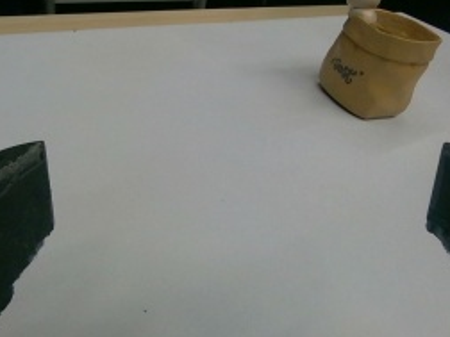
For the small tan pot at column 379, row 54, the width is 8cm.
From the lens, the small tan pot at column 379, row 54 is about 31cm away.
